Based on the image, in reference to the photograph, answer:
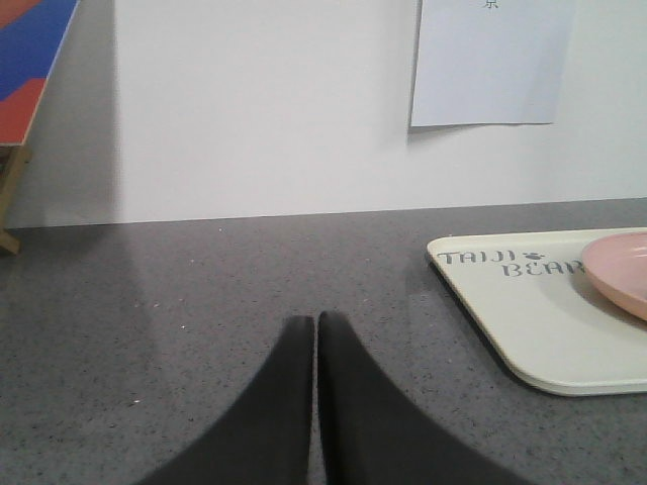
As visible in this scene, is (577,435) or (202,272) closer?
(577,435)

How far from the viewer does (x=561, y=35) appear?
0.65 metres

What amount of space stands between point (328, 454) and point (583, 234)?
0.56m

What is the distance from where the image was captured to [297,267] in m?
0.52

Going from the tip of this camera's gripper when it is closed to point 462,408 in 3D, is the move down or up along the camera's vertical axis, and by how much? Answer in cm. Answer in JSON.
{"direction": "down", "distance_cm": 8.4}

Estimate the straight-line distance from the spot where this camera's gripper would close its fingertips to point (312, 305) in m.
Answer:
0.31

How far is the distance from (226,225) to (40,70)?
0.875 ft

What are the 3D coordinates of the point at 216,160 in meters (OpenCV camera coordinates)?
(-0.129, -0.079, 0.677)

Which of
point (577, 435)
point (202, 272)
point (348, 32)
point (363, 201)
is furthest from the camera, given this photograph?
point (363, 201)

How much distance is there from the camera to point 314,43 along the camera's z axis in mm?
639

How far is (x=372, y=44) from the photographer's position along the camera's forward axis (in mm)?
644

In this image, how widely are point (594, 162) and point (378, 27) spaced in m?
0.36

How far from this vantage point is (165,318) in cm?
41.8

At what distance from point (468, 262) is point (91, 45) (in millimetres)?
512

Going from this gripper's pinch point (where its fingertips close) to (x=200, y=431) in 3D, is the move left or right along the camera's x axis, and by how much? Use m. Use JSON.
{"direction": "left", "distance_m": 0.065}

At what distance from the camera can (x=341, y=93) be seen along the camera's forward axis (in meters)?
0.66

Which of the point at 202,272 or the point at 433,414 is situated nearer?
the point at 433,414

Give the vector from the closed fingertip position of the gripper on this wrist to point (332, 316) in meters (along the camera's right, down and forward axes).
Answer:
(0.004, -0.008, -0.006)

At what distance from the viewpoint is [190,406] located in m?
0.31

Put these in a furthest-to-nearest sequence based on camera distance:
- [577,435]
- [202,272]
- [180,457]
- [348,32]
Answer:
1. [348,32]
2. [202,272]
3. [577,435]
4. [180,457]

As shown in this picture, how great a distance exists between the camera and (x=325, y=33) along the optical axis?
0.64 m

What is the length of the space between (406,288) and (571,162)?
395mm

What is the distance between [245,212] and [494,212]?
34.1 centimetres

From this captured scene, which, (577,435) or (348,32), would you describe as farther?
(348,32)

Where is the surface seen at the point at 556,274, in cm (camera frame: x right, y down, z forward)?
(23.0, 5.2, 47.7)

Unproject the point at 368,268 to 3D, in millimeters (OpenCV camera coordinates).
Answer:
(57, 50, 509)

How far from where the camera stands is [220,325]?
403 mm
